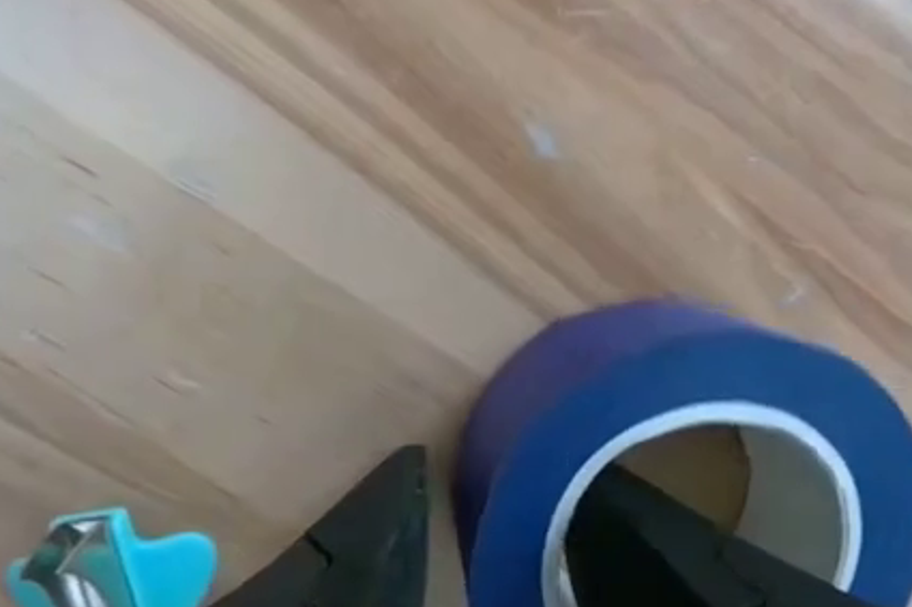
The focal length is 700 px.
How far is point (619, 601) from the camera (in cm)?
8.0
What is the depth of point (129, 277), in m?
0.102
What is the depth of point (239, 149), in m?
0.100
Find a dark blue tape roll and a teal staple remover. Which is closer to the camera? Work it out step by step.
Dark blue tape roll: at (810, 427), depth ~ 8.7 cm
Teal staple remover: at (114, 573), depth ~ 10.9 cm
Compare the depths: 8.7 < 10.9
Closer: dark blue tape roll
